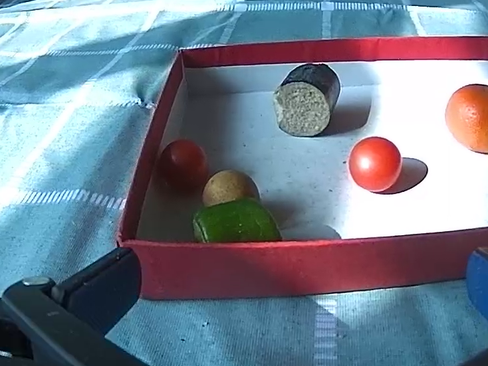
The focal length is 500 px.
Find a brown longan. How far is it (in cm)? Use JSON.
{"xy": [230, 188], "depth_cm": 21.1}
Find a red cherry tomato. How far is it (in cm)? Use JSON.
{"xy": [373, 164], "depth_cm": 23.4}
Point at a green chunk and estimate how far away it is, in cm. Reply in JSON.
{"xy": [235, 222], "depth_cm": 18.0}
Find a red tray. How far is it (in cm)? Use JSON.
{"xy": [291, 262], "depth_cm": 17.1}
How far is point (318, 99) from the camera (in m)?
0.274
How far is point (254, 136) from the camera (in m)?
0.290
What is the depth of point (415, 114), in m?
0.308
